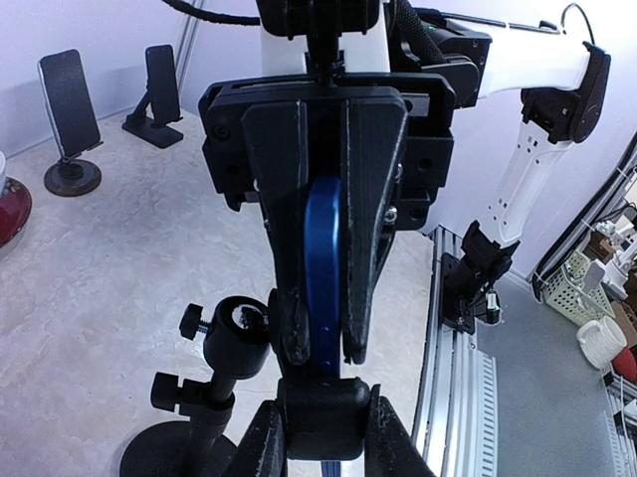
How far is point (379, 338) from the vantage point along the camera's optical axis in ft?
1.477

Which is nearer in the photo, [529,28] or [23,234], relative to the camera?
[529,28]

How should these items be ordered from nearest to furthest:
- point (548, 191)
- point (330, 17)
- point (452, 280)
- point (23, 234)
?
point (330, 17) → point (23, 234) → point (452, 280) → point (548, 191)

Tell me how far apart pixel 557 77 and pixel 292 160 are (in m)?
0.314

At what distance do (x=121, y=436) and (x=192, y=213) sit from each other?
0.331 meters

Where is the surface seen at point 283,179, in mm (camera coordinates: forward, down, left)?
(97, -17, 10)

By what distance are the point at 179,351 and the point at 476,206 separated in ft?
2.200

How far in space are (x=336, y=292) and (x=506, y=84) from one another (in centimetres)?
25.6

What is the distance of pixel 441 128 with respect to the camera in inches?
5.01

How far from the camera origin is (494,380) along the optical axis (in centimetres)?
46.1

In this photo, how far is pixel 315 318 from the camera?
84 mm

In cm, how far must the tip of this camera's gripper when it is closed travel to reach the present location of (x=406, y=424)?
32.6

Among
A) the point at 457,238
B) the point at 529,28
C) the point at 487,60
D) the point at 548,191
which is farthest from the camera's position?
the point at 457,238

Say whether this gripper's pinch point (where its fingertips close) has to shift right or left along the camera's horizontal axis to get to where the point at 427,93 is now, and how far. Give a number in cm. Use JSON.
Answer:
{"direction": "right", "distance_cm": 3.9}

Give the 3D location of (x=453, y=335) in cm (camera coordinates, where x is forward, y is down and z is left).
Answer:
(50.9, 15.1, -20.9)

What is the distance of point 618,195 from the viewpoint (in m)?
0.567

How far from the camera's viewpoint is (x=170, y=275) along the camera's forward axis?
39.3cm

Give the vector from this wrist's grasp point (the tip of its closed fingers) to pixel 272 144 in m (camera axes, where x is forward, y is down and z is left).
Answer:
(0.007, -0.079, 0.015)

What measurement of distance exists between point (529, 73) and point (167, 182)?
1.666 feet

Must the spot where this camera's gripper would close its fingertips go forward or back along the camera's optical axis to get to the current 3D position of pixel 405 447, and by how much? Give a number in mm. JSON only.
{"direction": "back", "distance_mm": 29}

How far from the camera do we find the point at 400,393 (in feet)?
1.284

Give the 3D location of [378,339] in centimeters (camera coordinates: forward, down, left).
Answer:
(44.7, 13.2, -7.8)

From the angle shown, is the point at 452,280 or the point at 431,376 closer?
the point at 431,376

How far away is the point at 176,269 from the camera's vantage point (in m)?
0.404

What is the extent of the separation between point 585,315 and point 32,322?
3.384 feet

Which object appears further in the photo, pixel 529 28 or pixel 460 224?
pixel 460 224

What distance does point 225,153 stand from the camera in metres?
0.134
